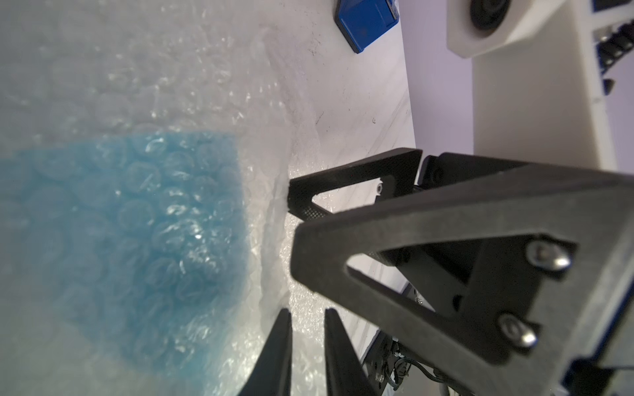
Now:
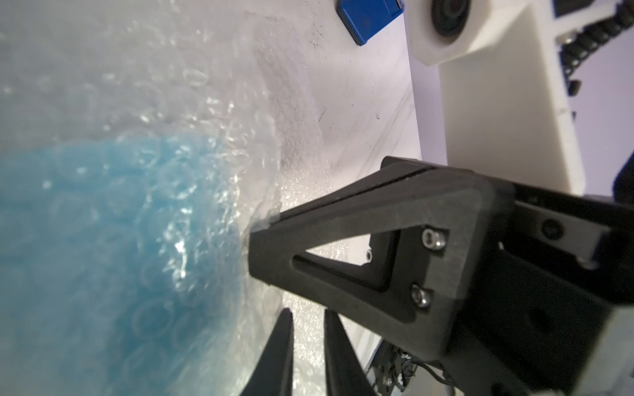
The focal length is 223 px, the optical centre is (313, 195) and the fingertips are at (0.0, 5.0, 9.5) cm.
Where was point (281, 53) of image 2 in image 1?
[281, 60]
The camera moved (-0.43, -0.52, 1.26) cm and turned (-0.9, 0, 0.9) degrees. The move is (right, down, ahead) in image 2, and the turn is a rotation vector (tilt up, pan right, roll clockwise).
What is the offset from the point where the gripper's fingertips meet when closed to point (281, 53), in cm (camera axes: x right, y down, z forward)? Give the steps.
In image 1: (281, 60)
Lens distortion: small
Corrected for the turn = (281, 60) rotated by (0.9, 0, -0.9) degrees = (279, 56)
Disparity in y = 56 - 53 = 3 px, too small to triangulate
Depth ≈ 20.8 cm
Right of the camera ≈ -2.9 cm
Down from the camera ≈ -12.4 cm
From the fingertips = (right, down, depth) - fingertips = (-2.9, -12.4, 20.8) - (0.0, 5.0, 9.5) = (-2.9, -17.4, 11.3) cm
Between the fingers? no
